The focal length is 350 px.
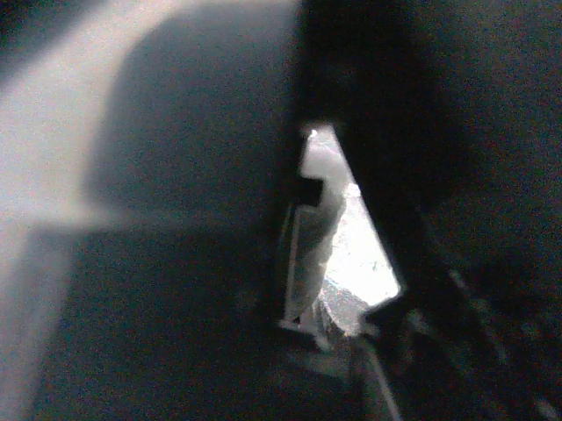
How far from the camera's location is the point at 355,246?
0.956ft

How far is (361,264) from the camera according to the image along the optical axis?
28.4 cm
